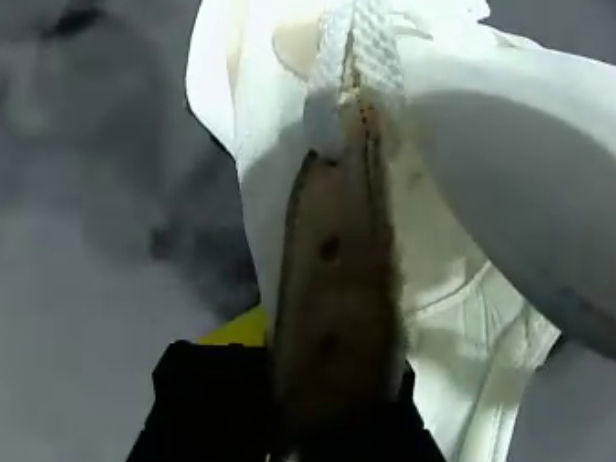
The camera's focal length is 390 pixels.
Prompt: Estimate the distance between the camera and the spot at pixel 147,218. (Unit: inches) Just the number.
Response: 7.9

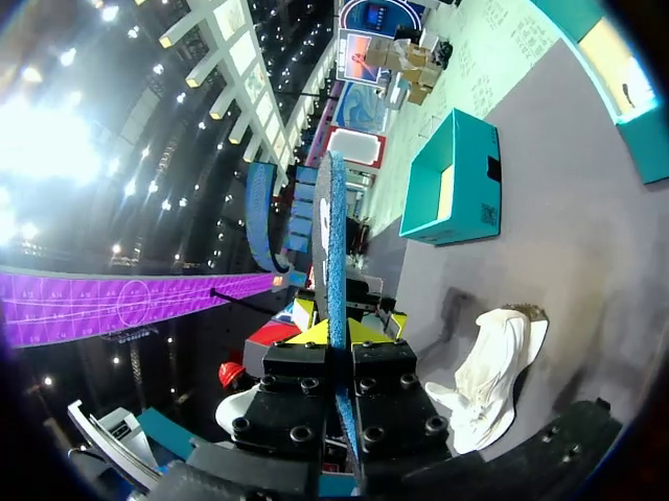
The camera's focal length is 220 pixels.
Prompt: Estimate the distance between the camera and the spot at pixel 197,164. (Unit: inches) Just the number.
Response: 206.1

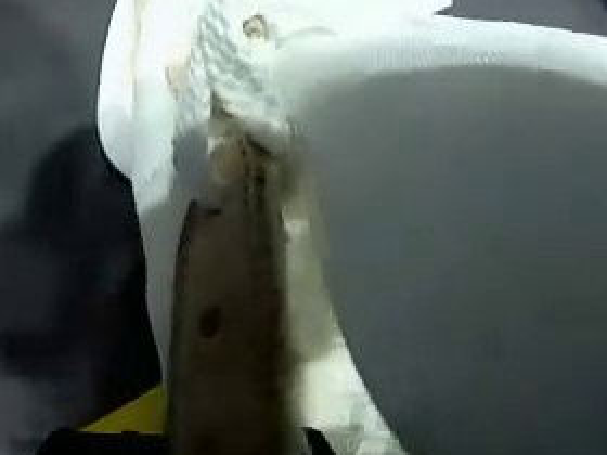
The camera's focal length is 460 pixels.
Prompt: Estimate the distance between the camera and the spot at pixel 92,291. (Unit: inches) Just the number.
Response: 5.8

